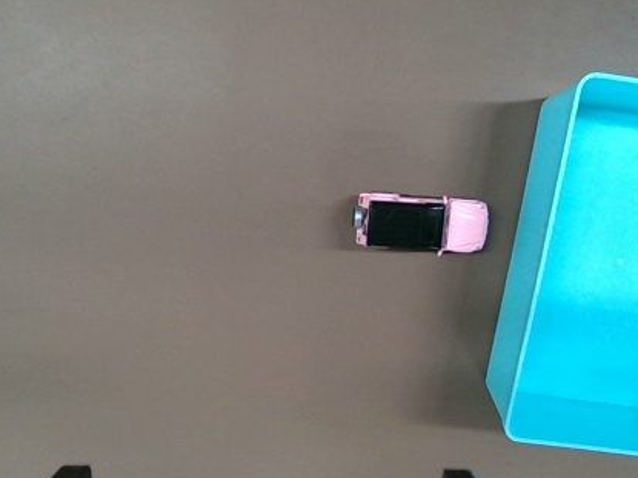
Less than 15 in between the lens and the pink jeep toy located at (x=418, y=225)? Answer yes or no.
no

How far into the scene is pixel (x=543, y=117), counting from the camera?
approx. 22.4 in

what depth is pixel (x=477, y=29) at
approx. 22.5 in

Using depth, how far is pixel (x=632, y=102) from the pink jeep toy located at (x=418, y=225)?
approx. 8.5 in

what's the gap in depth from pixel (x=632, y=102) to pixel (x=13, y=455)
approx. 4.0 in

